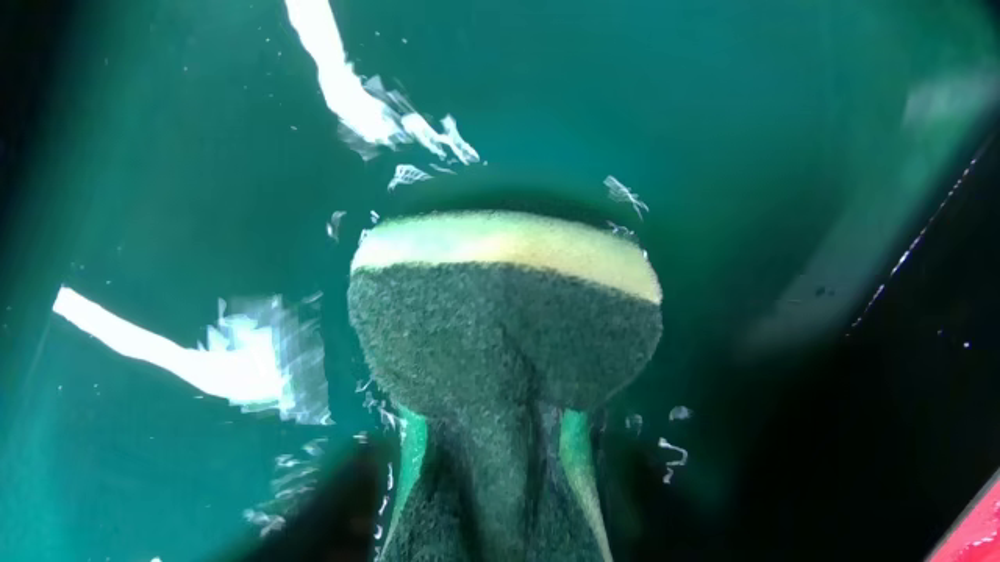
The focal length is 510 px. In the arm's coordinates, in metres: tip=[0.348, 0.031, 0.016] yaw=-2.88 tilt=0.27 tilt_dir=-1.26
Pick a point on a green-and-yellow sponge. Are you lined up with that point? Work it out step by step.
Green-and-yellow sponge: pixel (500, 330)
Where the gripper would land: (497, 461)
Error right in the image: about 0.000 m
Error up in the image: about 0.029 m
Image right, in the arm's axes = (cos(yaw), sin(yaw)) = (cos(-2.88), sin(-2.88)) = (-0.966, -0.259)
Image up, in the arm's axes = (-sin(yaw), cos(yaw)) = (0.259, -0.966)
Move = error right * image right + error up * image up = 0.000 * (-0.966, -0.259) + 0.029 * (0.259, -0.966) = (0.008, -0.028) m
New position = tip + move = (0.348, 0.031) + (0.008, -0.028) = (0.356, 0.003) m
Distance to move = sqrt(0.008^2 + (-0.028)^2) = 0.029 m
Lined up (within 0.02 m)? 0.029 >= 0.02, so no
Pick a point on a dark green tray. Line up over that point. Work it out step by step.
Dark green tray: pixel (158, 188)
Where the gripper would land: (497, 461)
Error right in the image: about -0.073 m
Error up in the image: about 0.051 m
Image right, in the arm's axes = (cos(yaw), sin(yaw)) = (cos(-2.88), sin(-2.88)) = (-0.966, -0.259)
Image up, in the arm's axes = (-sin(yaw), cos(yaw)) = (0.259, -0.966)
Move = error right * image right + error up * image up = -0.073 * (-0.966, -0.259) + 0.051 * (0.259, -0.966) = (0.084, -0.030) m
New position = tip + move = (0.348, 0.031) + (0.084, -0.030) = (0.432, 0.001) m
Distance to move = sqrt(0.084^2 + (-0.030)^2) = 0.089 m
Lined up before moving (within 0.02 m)? 0.089 >= 0.02, so no
